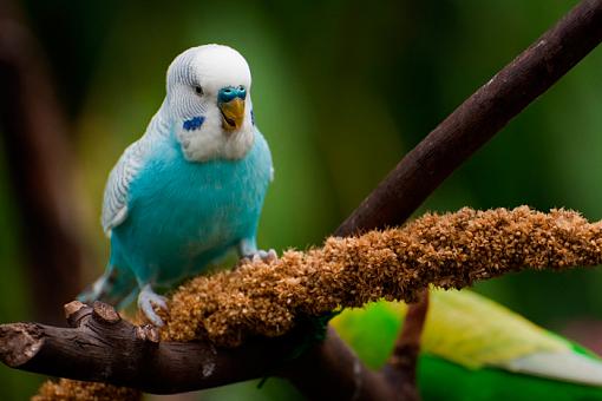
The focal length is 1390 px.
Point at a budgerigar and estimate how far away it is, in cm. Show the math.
Pixel: (187, 182)
Opposite edges: (139, 307), (239, 54)
Size in pixels = sqrt((239 - 139)**2 + (307 - 54)**2) = 272 px
Physical size ~ 8.2 cm
Depth = focal length * physical size / size in pixels = 1390 * 8.2 / 272 = 41.9 cm
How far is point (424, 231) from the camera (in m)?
0.374
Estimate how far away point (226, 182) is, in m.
0.417
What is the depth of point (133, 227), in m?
0.434
